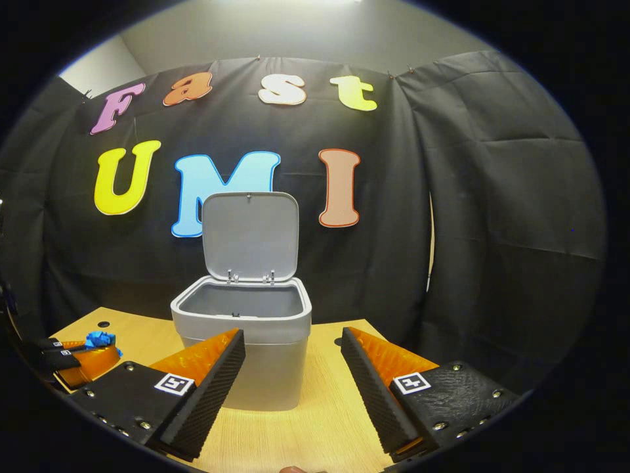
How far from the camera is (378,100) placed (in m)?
0.696

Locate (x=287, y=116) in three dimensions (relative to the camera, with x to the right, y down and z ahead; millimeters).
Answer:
(-82, -477, 613)

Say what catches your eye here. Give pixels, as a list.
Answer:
- wooden desktop (323, 420)
- blue crumpled paper (101, 339)

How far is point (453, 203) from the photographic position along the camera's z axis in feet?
1.918

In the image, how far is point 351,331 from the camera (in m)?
0.136

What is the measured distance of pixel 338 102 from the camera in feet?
2.160

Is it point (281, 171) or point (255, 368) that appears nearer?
point (255, 368)

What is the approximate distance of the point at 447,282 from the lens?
23.60 inches

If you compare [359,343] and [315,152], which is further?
[315,152]

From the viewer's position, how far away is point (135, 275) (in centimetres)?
50.5

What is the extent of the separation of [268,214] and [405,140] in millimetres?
668

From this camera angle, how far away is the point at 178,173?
0.526 meters

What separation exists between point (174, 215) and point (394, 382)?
679 mm

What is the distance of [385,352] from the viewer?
103 mm

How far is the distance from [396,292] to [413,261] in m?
0.151

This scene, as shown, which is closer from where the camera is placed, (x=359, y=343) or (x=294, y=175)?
(x=359, y=343)

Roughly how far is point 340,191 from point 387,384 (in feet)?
2.142

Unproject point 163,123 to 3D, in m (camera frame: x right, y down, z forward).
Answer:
(-0.532, -0.482, 0.494)
